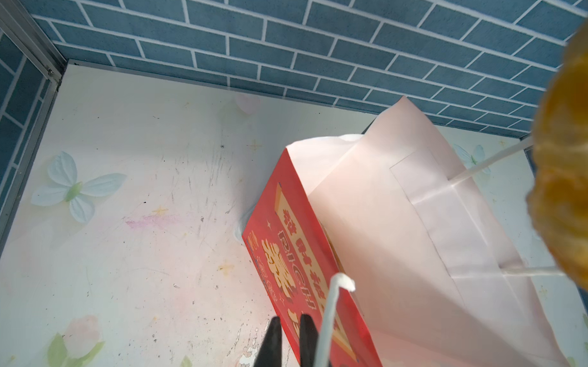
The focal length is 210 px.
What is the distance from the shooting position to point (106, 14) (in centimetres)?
34.9

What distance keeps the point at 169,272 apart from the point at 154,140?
0.218m

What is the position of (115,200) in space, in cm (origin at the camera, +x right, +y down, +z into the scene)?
(-28.3, 2.6, 33.4)

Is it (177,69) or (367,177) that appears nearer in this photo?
(367,177)

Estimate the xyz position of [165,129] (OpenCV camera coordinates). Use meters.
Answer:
(-0.236, -0.091, 0.399)

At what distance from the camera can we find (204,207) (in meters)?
0.363

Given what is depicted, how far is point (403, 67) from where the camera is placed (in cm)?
44.6

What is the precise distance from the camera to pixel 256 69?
432 mm

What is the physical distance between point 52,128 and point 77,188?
11.4 cm

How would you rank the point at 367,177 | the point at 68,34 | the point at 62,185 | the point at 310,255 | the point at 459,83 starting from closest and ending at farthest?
the point at 310,255 < the point at 367,177 < the point at 62,185 < the point at 68,34 < the point at 459,83

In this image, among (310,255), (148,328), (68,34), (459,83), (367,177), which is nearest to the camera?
(310,255)

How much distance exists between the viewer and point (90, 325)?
27.2 centimetres

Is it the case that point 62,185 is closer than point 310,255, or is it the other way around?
point 310,255

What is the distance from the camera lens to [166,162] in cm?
37.6

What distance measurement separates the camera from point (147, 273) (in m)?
0.309

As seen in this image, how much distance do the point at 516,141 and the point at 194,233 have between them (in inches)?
34.89

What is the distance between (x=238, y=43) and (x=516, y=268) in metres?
0.443

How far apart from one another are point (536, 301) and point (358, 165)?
0.136 meters

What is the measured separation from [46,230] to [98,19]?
0.312 meters

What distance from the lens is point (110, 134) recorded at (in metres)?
0.372

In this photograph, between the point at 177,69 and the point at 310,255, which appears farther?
the point at 177,69

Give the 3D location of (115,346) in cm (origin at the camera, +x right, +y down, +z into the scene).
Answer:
(-24.0, 20.5, 27.0)

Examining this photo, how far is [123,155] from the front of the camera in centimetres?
36.3
